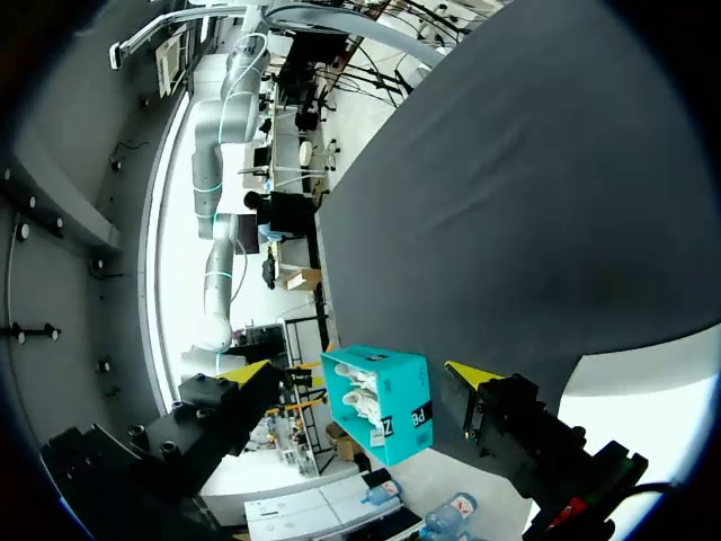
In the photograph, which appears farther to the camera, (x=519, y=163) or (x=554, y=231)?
(x=519, y=163)

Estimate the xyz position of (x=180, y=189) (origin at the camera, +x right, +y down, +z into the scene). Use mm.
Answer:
(-2807, -1366, 2805)

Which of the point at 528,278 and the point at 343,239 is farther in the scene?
the point at 343,239

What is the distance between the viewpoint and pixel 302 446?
8.578 feet

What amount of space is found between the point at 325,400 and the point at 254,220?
2.641 meters

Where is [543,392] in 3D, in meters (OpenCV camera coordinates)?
(0.325, 0.204, 0.285)

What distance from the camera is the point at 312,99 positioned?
2617 mm

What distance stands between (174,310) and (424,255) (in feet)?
11.284

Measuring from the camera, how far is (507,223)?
352mm

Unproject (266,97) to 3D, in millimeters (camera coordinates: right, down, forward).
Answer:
(-1728, -3361, 3289)

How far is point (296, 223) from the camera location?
2.528 meters

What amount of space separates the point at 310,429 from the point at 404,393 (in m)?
3.453

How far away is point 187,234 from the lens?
9.214 ft

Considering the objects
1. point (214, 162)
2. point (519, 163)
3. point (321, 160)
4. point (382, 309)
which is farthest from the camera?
point (321, 160)

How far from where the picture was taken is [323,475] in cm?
251.6

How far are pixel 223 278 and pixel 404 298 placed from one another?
562 millimetres

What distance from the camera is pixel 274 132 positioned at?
2928mm

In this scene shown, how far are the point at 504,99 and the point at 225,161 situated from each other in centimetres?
412.2

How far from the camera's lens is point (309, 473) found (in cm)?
246.6

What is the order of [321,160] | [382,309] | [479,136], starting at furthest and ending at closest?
[321,160] → [382,309] → [479,136]

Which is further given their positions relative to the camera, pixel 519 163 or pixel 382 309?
pixel 382 309

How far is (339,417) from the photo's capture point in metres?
0.815

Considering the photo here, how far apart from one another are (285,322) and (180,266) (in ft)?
5.893
